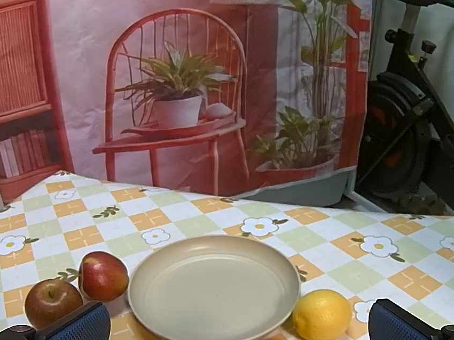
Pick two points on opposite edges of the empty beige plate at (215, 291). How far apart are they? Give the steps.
Real size ~ 19.9 cm
Opposite edges: (127, 291), (300, 291)
Size in pixels = 300 - 127 = 173 px
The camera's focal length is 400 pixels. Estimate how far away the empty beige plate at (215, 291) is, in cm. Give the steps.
Distance from the camera = focal length * real size / size in pixels = 400 * 19.9 / 173 = 46.0 cm
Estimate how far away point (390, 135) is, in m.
1.419
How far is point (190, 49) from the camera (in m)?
1.026
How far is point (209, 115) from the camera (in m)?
1.142
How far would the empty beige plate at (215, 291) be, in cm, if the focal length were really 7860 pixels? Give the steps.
Distance from the camera = focal length * real size / size in pixels = 7860 * 19.9 / 173 = 904.1 cm
